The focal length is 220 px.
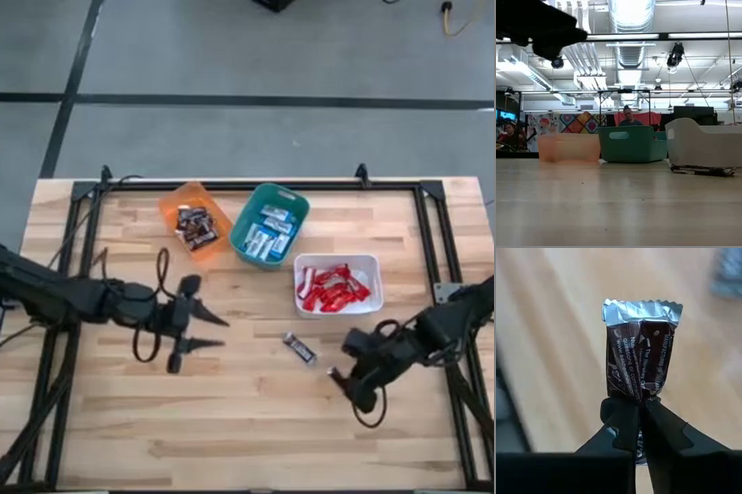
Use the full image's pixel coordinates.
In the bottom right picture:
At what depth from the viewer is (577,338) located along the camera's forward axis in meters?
0.227

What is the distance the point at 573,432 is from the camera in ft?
0.765

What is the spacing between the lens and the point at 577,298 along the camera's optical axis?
8.89 inches

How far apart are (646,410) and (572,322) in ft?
0.543

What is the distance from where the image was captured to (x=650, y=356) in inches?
3.56

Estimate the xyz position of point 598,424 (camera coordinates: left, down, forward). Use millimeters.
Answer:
(19, 52, 216)

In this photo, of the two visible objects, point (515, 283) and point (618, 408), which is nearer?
point (618, 408)

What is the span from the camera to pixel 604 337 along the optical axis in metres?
0.210

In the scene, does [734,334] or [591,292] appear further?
[591,292]

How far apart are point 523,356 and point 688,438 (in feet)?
0.824

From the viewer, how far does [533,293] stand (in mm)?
260

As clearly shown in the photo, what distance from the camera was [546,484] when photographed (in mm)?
36

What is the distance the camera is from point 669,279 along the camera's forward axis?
0.577ft

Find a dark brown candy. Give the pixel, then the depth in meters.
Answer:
[639,350], 0.090 meters

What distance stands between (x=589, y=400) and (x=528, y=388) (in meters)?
0.093

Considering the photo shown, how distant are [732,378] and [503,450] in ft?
0.953

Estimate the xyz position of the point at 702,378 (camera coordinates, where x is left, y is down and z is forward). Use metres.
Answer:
(-0.063, 0.005, 0.165)

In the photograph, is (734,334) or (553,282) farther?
(553,282)
